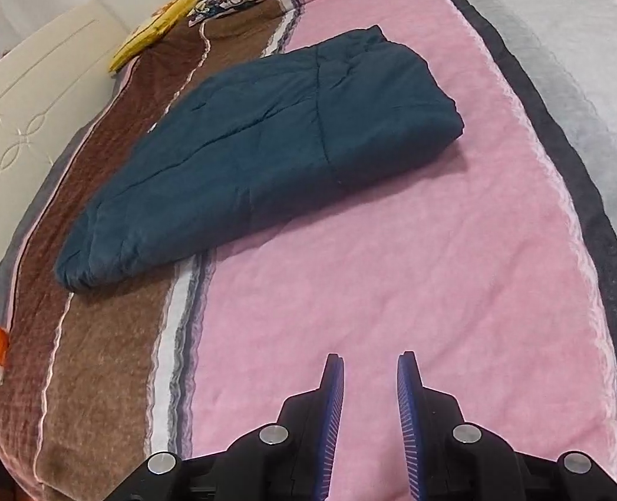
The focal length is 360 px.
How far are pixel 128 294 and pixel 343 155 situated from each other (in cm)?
32.9

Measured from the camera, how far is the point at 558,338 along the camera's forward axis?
18.8 cm

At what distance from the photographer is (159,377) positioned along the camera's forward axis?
1.111ft

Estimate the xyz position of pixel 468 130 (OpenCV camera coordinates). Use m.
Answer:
(0.154, -0.123, 0.322)

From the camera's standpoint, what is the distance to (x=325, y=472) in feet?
0.23

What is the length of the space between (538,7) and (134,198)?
67.7cm

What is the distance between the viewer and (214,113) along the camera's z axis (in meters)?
0.42

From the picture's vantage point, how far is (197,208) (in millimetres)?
345

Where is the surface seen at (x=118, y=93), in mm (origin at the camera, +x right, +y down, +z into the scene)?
(-679, -548, 1065)

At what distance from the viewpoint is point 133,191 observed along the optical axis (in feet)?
1.42

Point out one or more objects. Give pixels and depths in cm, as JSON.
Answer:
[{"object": "jacket", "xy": [264, 151], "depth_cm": 34.4}]

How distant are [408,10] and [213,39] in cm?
74.2

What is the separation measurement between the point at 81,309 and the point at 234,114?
0.37 metres

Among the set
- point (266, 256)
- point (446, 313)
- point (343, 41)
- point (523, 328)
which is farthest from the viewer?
point (343, 41)

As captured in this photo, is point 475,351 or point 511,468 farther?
point 475,351

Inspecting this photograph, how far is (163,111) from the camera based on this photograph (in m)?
0.83

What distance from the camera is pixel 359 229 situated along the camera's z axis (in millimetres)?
314

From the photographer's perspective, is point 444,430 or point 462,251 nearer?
point 444,430
